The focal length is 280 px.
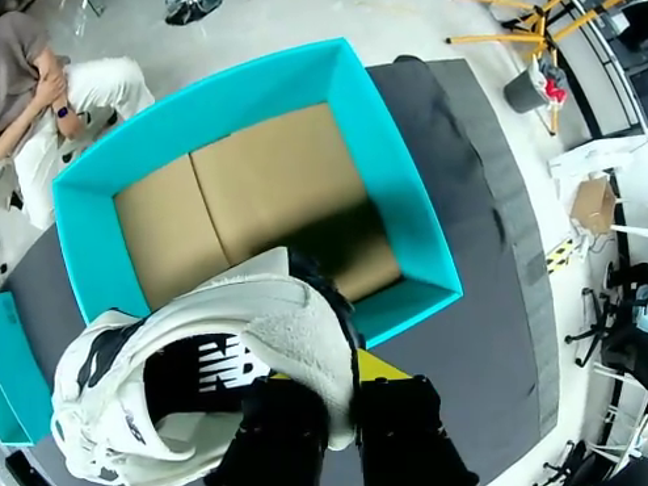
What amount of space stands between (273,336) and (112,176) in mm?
345

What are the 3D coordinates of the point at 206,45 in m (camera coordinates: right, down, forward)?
(-0.651, -1.057, 1.102)

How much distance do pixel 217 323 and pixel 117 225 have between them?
0.357m

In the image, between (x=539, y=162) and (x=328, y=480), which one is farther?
(x=539, y=162)

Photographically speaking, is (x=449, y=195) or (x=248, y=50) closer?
(x=449, y=195)

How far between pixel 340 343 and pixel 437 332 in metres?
0.355

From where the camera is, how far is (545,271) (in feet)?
1.394

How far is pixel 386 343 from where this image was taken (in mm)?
379

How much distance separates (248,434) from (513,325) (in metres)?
0.519

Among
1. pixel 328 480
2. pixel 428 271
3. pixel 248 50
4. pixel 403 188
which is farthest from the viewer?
pixel 248 50

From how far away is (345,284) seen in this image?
0.366m

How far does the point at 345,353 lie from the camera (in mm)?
96

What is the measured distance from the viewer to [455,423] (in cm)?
39.6

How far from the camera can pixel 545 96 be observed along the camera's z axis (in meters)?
0.999

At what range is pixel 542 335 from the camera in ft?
1.393

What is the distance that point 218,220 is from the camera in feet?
1.143

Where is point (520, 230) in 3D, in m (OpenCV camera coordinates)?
(0.360, -0.025, 0.415)

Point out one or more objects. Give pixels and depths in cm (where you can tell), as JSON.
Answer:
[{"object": "shoe", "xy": [197, 386]}, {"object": "open shoebox", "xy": [257, 196], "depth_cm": 35.4}]
